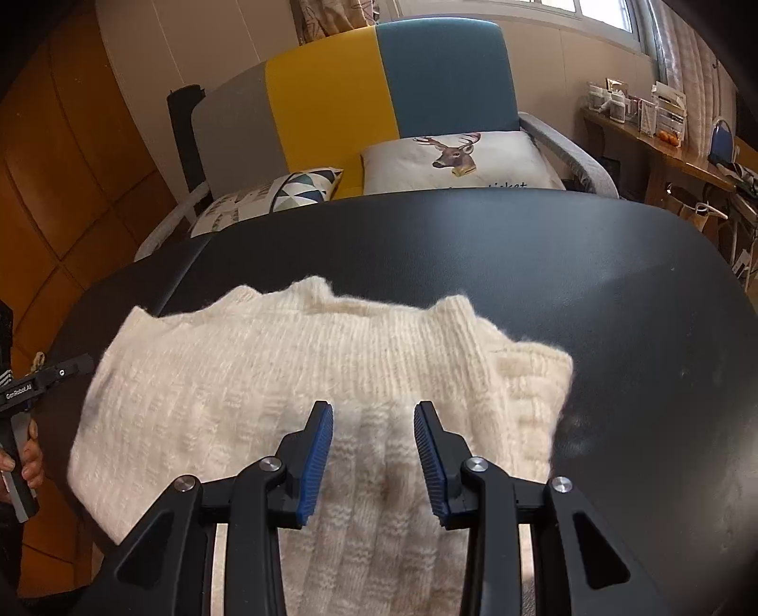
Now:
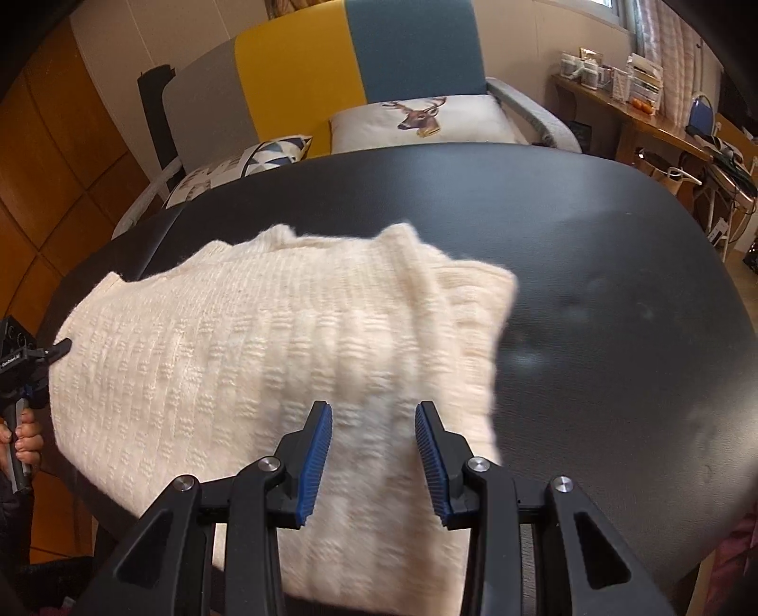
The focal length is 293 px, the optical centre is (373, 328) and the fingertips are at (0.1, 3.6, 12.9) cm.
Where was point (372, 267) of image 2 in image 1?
[423, 350]
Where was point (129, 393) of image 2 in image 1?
[145, 452]
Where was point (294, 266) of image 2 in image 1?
[334, 340]
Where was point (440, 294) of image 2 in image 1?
[501, 386]
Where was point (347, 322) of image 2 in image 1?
[397, 421]
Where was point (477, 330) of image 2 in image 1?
[538, 429]
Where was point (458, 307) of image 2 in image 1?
[519, 402]
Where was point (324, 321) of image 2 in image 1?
[370, 417]
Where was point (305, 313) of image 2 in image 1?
[349, 406]
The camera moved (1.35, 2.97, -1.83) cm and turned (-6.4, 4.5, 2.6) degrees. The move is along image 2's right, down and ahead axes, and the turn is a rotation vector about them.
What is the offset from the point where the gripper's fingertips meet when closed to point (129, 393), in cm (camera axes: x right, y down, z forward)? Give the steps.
Match in image 1: (145, 452)
Lens distortion: too large to triangulate
Estimated depth ≈ 16.2 cm
Right of the camera ≈ -18.8 cm
Down from the camera ≈ 5.0 cm
Offset = (right, down, depth) - fingertips = (-18.8, 5.0, 16.2) - (0.1, 3.6, 12.9) = (-18.9, 1.4, 3.3) cm
Is that point where the fingertips would close? no
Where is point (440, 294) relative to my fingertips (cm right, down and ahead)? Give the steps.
Match in image 1: (501, 386)
Lens distortion: too large to triangulate
Estimated depth ≈ 16.8 cm
Right of the camera ≈ 4.0 cm
Down from the camera ≈ -2.0 cm
Offset = (right, down, depth) - fingertips = (4.0, -2.0, 16.8) - (0.1, 3.6, 12.9) = (3.9, -5.6, 3.9) cm
Is that point where the fingertips would close? no
